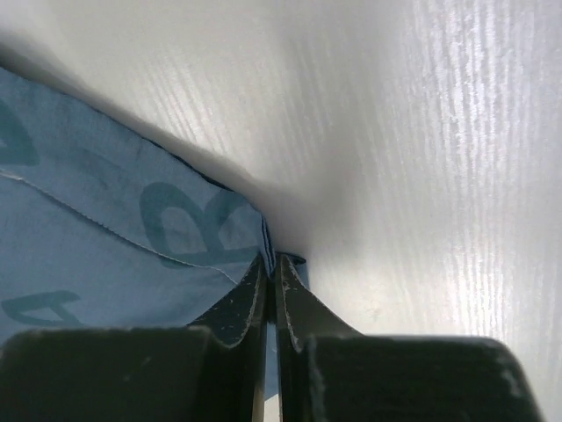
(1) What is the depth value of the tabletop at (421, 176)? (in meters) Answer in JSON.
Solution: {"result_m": 0.112}
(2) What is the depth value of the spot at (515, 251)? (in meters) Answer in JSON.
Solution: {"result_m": 0.121}
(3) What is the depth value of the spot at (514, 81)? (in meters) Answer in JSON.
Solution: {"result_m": 0.091}
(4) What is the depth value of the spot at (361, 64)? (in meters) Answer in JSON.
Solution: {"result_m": 0.097}
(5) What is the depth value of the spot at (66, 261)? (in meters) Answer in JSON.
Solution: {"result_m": 0.167}
